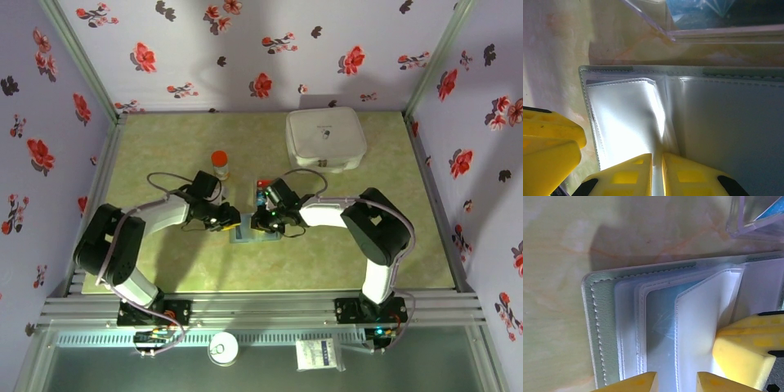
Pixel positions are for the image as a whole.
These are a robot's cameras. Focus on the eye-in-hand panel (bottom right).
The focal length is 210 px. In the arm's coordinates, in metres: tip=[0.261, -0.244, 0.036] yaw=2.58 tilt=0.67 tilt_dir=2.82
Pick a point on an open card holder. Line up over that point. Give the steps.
Open card holder: at (606, 331)
Going straight down, the gripper lands at: (658, 353)
Offset right in the image ≈ -0.023 m
Offset up in the image ≈ 0.018 m
Image right, in the arm's axes = (cos(yaw), sin(yaw)) = (cos(2.58), sin(2.58)) = (-0.846, 0.533)
Image up, in the arm's axes = (-sin(yaw), cos(yaw)) = (-0.533, -0.846)
Move = offset right × image right + offset up × image up = -0.023 × (-0.846, 0.533) + 0.018 × (-0.533, -0.846) = (0.010, -0.027) m
New position = tip + move = (0.261, -0.244) + (0.010, -0.027) = (0.271, -0.271) m
Distance to move = √(0.010² + (-0.027)²) = 0.029 m
Lined up already (within 0.02 m)? 0.029 ≥ 0.02, so no
